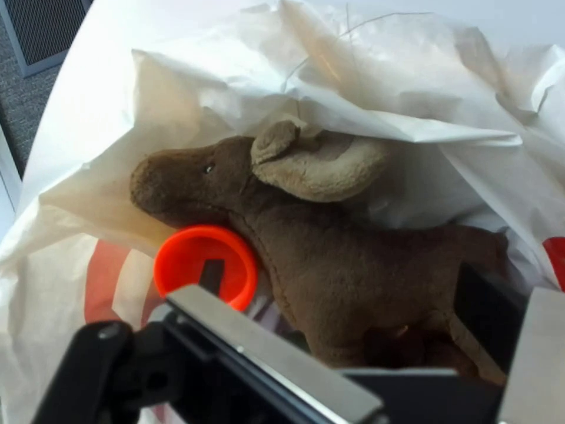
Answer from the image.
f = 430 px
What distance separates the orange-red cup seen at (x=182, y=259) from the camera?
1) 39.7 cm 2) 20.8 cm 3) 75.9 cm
2) 20.8 cm
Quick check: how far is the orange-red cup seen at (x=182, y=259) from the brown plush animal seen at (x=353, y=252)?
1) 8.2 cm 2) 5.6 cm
1) 8.2 cm
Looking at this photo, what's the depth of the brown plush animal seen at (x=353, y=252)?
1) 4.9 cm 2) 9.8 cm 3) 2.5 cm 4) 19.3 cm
4) 19.3 cm
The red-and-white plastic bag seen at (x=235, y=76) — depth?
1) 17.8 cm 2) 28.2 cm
1) 17.8 cm
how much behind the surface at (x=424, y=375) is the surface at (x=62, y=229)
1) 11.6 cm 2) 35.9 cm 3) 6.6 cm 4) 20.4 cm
1) 11.6 cm
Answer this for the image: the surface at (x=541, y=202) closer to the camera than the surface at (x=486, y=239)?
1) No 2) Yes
2) Yes
